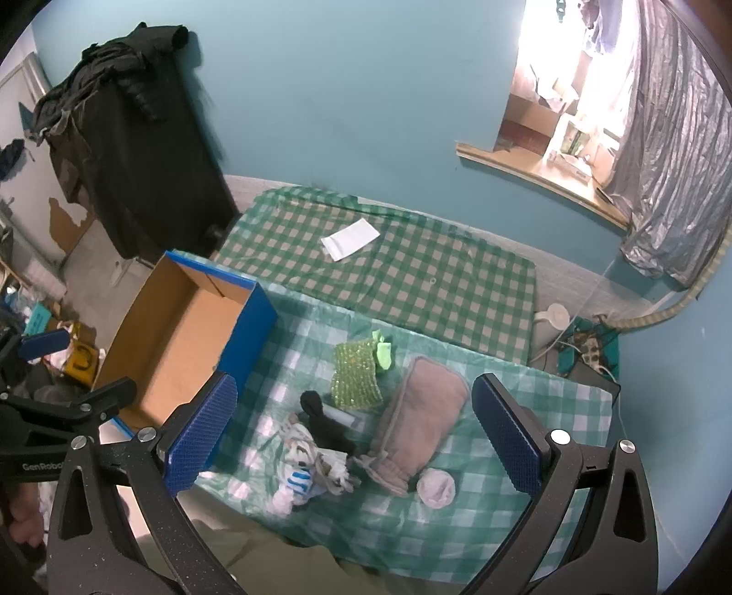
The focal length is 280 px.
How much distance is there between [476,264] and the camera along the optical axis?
3.007ft

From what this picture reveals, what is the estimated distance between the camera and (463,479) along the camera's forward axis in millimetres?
335

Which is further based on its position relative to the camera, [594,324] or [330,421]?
[594,324]

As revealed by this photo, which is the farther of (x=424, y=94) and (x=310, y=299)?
(x=424, y=94)

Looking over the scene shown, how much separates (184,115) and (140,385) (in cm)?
98.4

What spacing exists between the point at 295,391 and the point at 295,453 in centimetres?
11.6

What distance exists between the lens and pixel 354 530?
0.305 metres

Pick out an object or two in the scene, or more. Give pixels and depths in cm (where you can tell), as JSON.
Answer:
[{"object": "table", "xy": [457, 293], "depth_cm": 87.6}, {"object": "worktop", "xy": [489, 503], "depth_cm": 30.9}, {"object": "blue wall", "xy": [343, 92], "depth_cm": 65.8}, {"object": "curtain", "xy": [673, 151]}]

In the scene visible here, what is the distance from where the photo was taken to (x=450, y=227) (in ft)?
3.143

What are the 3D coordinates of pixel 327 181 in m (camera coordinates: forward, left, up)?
(1.008, 0.103, 0.434)

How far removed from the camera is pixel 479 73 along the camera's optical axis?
47.0 cm

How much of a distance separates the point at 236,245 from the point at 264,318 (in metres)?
0.681

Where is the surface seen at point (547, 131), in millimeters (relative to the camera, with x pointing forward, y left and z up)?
(582, -572, 489)

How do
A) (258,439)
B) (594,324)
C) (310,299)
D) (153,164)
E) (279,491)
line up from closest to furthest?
1. (279,491)
2. (258,439)
3. (310,299)
4. (153,164)
5. (594,324)

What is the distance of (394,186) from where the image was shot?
915 millimetres

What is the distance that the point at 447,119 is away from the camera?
24.70 inches

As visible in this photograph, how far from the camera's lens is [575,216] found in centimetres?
67.2

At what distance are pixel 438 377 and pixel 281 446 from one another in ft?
0.849
